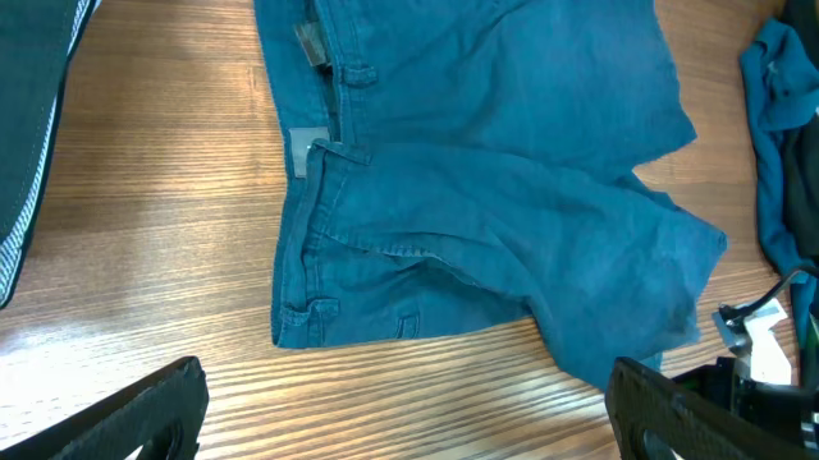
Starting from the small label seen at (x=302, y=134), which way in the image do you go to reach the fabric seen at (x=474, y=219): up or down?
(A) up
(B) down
B
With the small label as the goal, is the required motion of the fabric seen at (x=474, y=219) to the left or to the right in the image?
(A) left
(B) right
A
